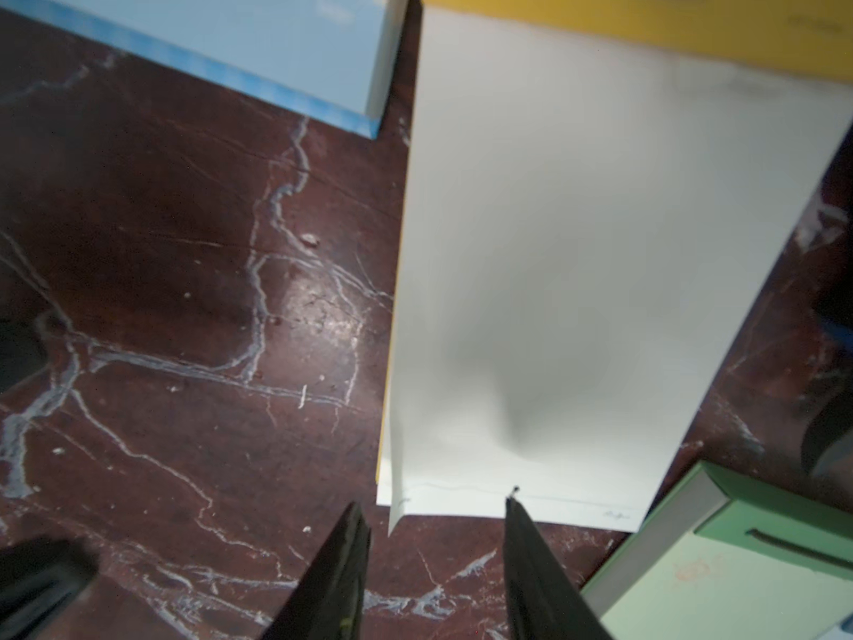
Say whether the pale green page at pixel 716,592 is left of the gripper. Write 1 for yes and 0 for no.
0

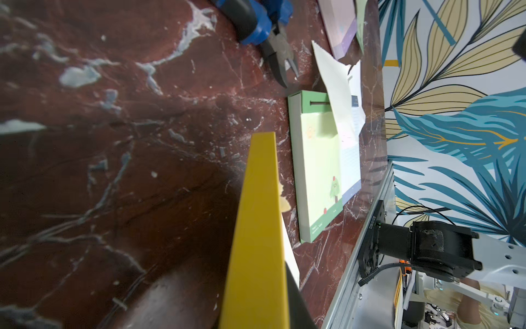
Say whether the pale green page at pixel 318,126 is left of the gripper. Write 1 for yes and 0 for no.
0

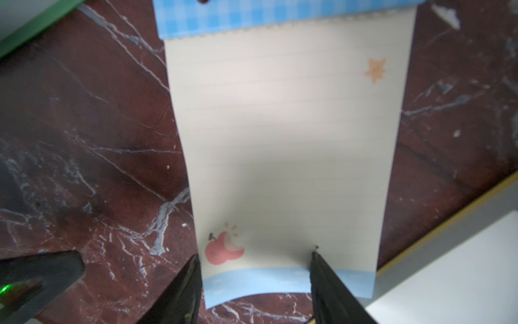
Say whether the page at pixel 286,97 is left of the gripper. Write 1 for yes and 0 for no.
0

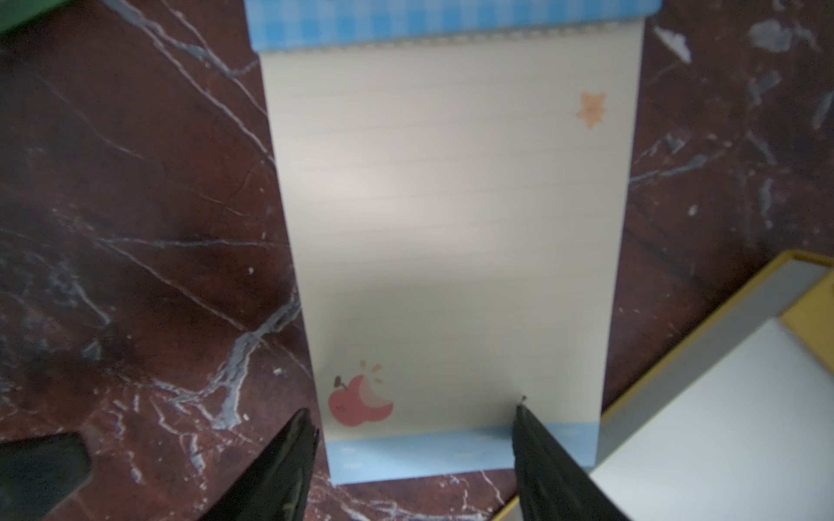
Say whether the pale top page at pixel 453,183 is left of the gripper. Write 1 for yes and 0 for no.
0

